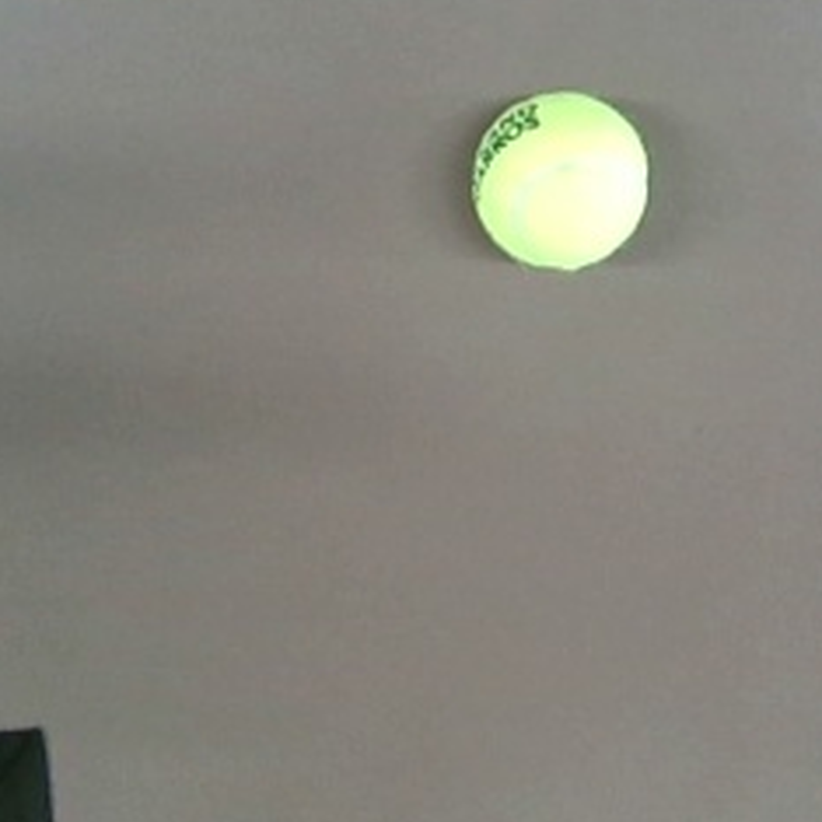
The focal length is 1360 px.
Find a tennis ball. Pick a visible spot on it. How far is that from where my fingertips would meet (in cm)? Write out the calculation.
Where the fingertips would meet: pixel (460, 755), depth ≈ 16.4 cm
Tennis ball: pixel (561, 155), depth ≈ 49.9 cm
Ahead = object depth - fingertip depth = 49.9 - 16.4 = 33.5 cm
Right of the fingertips ≈ 1.6 cm
Down from the fingertips ≈ -9.4 cm
Straight-line distance = √(ahead² + right² + down²) = √(33.5² + 1.6² + (-9.4)²) = 34.8 cm
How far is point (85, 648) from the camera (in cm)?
60.3
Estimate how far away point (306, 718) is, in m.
0.61
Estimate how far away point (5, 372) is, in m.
0.58
